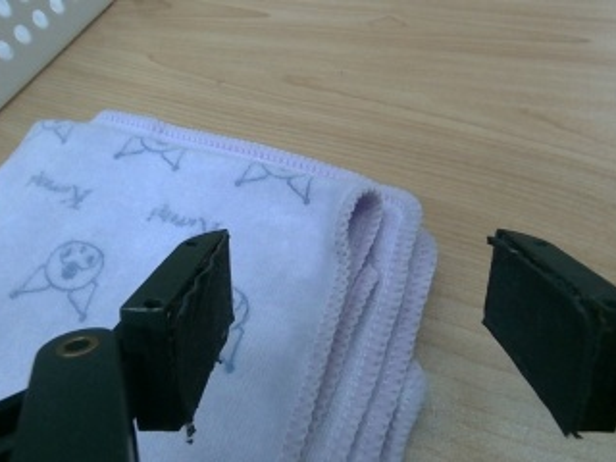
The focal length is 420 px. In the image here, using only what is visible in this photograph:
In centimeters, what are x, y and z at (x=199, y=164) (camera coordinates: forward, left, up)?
(15.5, 4.0, 2.4)

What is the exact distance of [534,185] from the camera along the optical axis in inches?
6.27

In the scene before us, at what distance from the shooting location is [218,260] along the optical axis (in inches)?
3.48

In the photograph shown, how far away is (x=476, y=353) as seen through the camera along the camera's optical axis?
130 millimetres

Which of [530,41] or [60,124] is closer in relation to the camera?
[60,124]

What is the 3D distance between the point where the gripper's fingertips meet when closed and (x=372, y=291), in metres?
0.02

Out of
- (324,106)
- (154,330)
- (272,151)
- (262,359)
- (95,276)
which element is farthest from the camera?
(324,106)

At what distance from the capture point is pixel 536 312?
7.8 cm

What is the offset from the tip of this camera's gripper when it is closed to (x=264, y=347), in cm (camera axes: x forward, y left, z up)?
(0.4, 2.5, -2.6)

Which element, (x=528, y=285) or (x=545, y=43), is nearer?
(x=528, y=285)

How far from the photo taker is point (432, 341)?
0.13m

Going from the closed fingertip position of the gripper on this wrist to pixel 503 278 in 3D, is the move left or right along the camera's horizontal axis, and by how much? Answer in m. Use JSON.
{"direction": "right", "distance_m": 0.029}

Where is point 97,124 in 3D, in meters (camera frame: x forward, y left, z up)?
(0.177, 0.088, 0.045)

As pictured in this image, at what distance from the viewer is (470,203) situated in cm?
16.0

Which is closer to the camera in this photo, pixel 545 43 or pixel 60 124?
pixel 60 124

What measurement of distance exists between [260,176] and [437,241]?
6.9cm

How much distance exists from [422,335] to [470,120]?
10.2cm

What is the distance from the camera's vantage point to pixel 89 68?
0.25 m

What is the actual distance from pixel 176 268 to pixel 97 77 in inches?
8.37

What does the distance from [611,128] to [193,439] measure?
193 millimetres

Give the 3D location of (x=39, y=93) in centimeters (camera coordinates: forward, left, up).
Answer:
(24.4, 15.3, 7.9)

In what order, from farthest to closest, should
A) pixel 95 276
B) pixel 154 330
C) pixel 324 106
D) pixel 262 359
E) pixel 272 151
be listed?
1. pixel 324 106
2. pixel 272 151
3. pixel 95 276
4. pixel 262 359
5. pixel 154 330

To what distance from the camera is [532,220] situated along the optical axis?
15.1 cm

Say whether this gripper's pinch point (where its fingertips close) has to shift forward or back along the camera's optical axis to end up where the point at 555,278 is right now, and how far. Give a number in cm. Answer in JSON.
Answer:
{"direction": "back", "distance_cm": 3.8}

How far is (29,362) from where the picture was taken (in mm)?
126

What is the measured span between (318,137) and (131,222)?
8.9 cm

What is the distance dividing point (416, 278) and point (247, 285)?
0.05m
